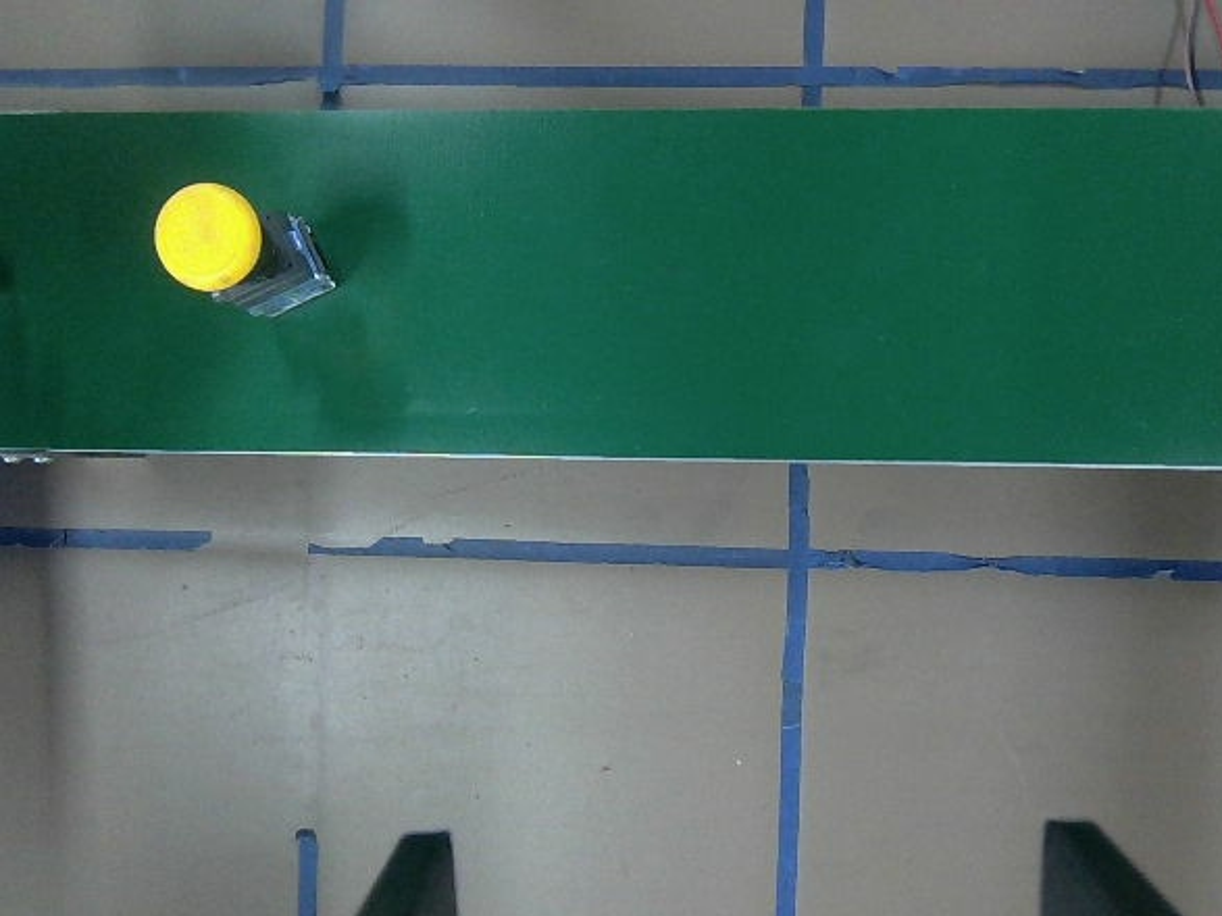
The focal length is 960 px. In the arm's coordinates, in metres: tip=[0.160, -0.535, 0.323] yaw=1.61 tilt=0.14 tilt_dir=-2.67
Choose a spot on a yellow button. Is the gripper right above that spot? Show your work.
Yellow button: at (205, 234)
Spot straight below the gripper: (737, 640)
Error right in the picture ≈ -0.193 m
Error up in the picture ≈ 0.168 m
Picture right, in the arm's axes = (cos(yaw), sin(yaw)) = (cos(1.61), sin(1.61)) = (-0.039, 0.999)
Picture up, in the arm's axes = (-sin(yaw), cos(yaw)) = (-0.999, -0.039)
Move = error right × picture right + error up × picture up = -0.193 × (-0.039, 0.999) + 0.168 × (-0.999, -0.039) = (-0.160, -0.199) m
Goal = tip + move = (0.160, -0.535) + (-0.160, -0.199) = (0.000, -0.734) m
Length of the move = √((-0.160)² + (-0.199)²) = 0.255 m
Lined up (within 0.02 m)? 0.255 ≥ 0.02, so no
